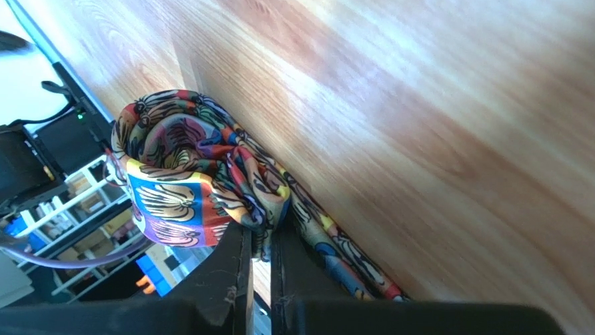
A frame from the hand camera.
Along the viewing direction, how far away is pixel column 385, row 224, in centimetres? Approximately 10.2 centimetres.
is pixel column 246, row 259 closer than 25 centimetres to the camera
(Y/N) Y.
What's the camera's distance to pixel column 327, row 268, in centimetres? Approximately 11.8 centimetres.
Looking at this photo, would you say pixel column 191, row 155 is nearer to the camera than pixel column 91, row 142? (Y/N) Y.
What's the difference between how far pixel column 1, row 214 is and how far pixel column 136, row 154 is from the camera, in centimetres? Approximately 28.1 centimetres.
